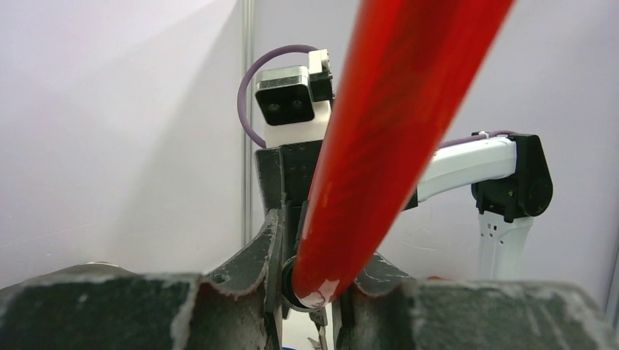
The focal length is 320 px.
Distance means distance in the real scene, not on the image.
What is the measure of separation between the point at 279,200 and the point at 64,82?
2.021ft

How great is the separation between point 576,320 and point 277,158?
8.60 inches

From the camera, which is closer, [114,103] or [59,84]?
[59,84]

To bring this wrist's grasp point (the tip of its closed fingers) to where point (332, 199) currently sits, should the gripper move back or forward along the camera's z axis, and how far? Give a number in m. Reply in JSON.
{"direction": "back", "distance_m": 0.084}

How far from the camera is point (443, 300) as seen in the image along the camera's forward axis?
0.033m

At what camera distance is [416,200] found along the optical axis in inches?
14.69

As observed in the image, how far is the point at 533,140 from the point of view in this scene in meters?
0.431

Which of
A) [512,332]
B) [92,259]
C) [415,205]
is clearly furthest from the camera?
[92,259]

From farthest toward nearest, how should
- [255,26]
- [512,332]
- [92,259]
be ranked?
1. [255,26]
2. [92,259]
3. [512,332]

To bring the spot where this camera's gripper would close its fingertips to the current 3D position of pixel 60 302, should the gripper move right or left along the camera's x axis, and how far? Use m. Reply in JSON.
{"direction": "left", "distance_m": 0.025}

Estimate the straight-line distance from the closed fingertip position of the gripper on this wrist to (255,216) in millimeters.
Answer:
1006

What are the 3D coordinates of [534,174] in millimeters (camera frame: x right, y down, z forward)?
(311, -2, 442)

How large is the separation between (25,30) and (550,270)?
46.99 inches

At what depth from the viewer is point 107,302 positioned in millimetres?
33

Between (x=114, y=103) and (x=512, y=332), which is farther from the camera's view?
(x=114, y=103)

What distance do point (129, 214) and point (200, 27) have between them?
537 mm

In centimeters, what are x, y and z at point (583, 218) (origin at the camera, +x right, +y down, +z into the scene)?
(61.6, 9.7, 71.5)

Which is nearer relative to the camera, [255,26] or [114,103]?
[114,103]

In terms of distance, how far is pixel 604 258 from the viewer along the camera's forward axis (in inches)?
27.97

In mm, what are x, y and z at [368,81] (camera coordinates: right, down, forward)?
(8, -15, 48)

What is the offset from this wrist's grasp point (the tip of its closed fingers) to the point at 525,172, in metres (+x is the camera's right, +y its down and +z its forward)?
(0.295, -0.024, 0.286)

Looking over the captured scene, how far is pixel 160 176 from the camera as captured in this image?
0.813 meters

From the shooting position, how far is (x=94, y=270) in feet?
1.858

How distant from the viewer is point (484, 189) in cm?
49.6

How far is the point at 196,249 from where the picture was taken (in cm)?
94.8

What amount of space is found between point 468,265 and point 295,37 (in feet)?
2.750

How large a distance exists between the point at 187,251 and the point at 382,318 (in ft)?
3.204
